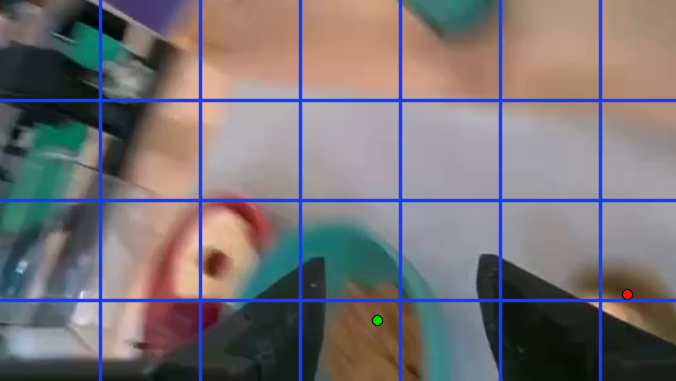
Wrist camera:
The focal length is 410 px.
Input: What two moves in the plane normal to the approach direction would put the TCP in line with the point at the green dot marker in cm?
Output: left: 0.2cm, down: 10.2cm
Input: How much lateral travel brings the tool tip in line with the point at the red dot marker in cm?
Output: right: 11.6cm
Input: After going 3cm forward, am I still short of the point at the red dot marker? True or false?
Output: true
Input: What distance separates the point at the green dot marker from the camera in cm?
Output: 25.5cm
